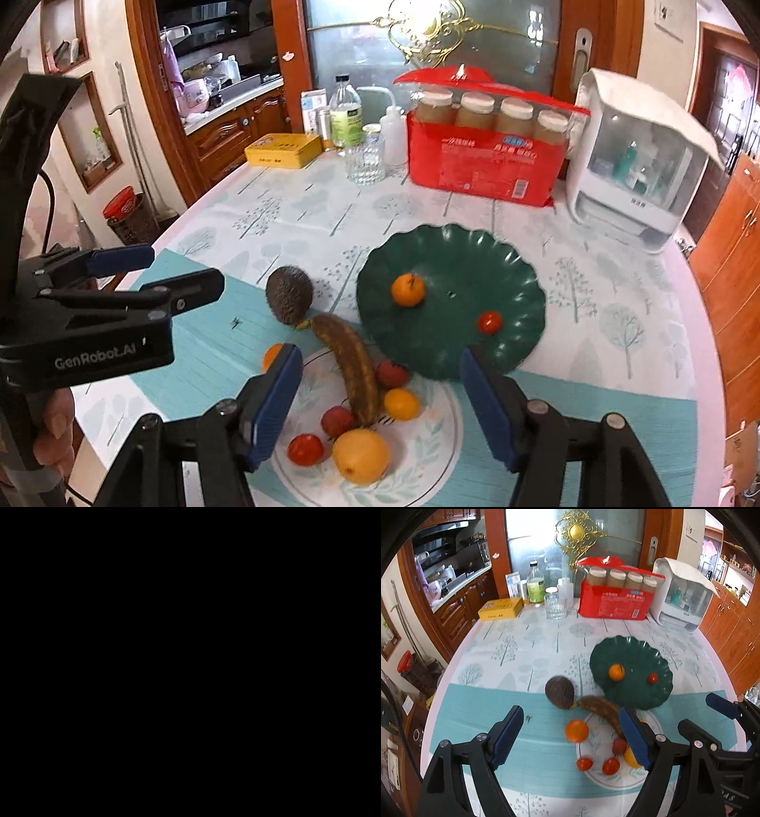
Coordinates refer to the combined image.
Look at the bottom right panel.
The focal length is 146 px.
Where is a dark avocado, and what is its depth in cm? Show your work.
Position in the image: (559, 692)
Endpoints: (559, 675), (559, 708)
Size in pixels = 708 - 675 = 33 px
True size: about 6.7 cm
Distance = focal length * true size / size in pixels = 146 * 6.7 / 33 = 29.6 cm
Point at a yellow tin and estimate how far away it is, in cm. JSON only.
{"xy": [500, 608], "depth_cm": 50.2}
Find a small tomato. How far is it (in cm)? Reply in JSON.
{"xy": [652, 678], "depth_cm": 33.6}
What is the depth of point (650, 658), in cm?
39.5
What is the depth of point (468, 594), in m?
1.186
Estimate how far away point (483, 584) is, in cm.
143.4
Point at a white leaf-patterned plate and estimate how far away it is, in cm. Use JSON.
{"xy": [618, 781], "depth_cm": 21.5}
